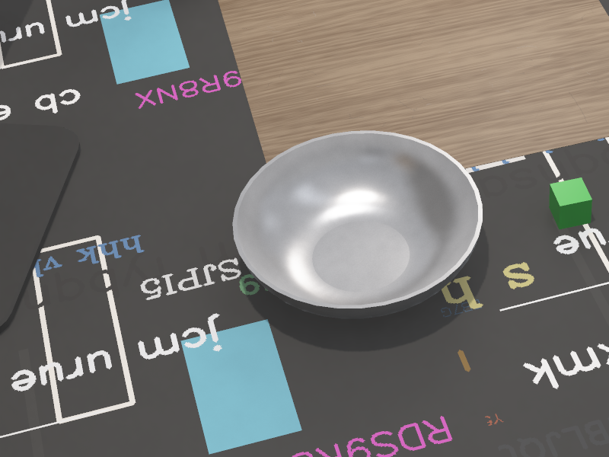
Need depth of the block at column 570, row 203 from the camera. In mm, please. Roughly is fine. Reply in plain English.
The block at column 570, row 203 lies at roughly 1044 mm from the camera.

Need depth of the bowl at column 358, row 223 from the camera. In mm, please. Roughly is fine. Reply in plain English.
The bowl at column 358, row 223 lies at roughly 1077 mm from the camera.

Need depth of point column 245, row 75 from the camera. In mm, please. Roughly is fine. Reply in plain English.
Point column 245, row 75 lies at roughly 1214 mm from the camera.

Need depth of point column 150, row 288 from the camera. In mm, please. Roughly is fine. Reply in plain English.
Point column 150, row 288 lies at roughly 1058 mm from the camera.

Need depth of point column 309, row 298 from the camera. In mm, please. Roughly is fine. Reply in plain English.
Point column 309, row 298 lies at roughly 1023 mm from the camera.

